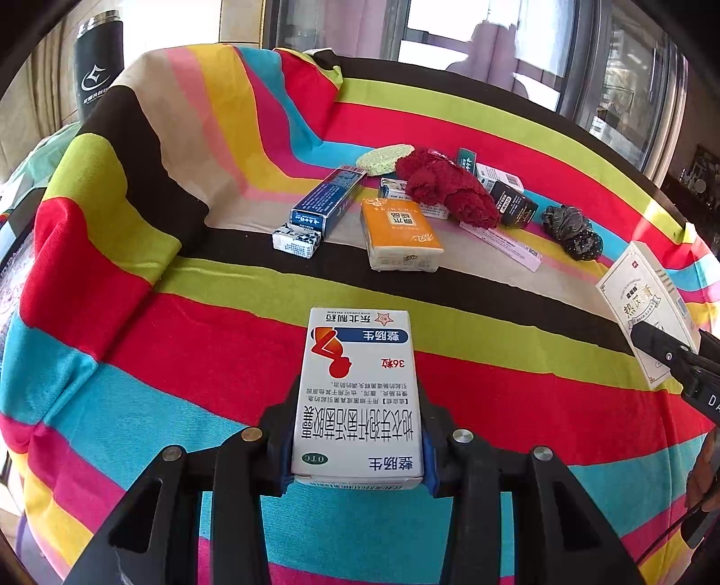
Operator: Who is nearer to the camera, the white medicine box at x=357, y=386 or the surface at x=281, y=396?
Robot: The white medicine box at x=357, y=386
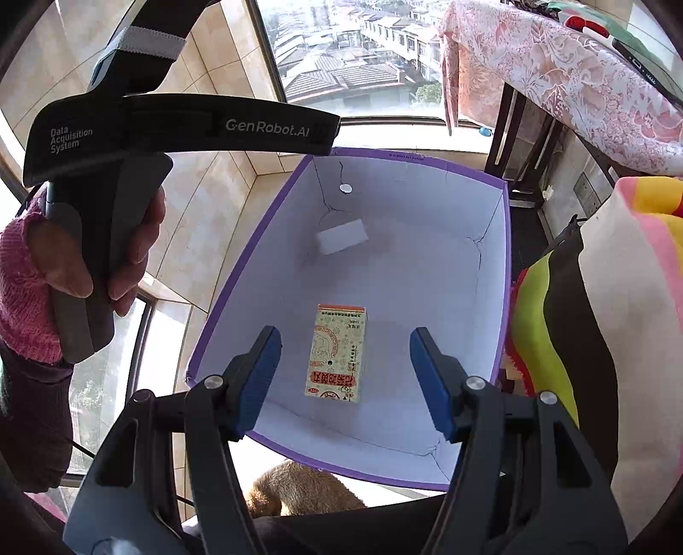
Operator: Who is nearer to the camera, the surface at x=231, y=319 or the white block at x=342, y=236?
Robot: The surface at x=231, y=319
